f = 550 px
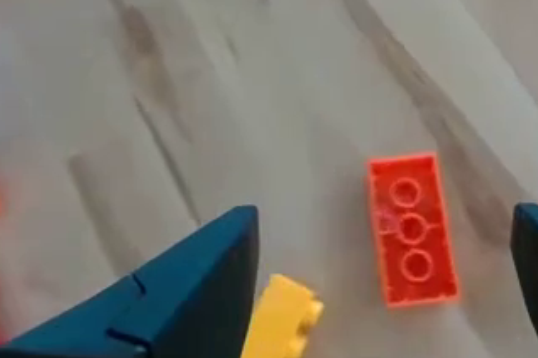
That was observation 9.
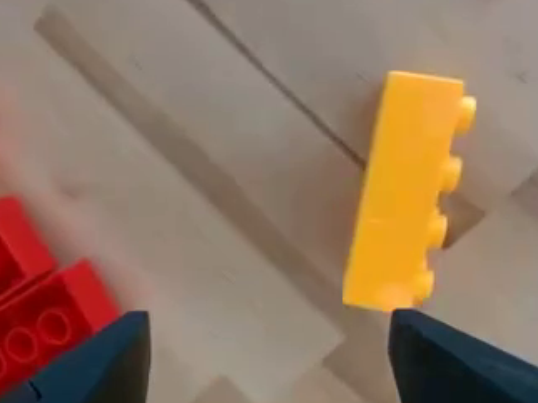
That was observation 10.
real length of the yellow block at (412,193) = 6 centimetres
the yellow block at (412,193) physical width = 2 centimetres
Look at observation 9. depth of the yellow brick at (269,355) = 22 centimetres
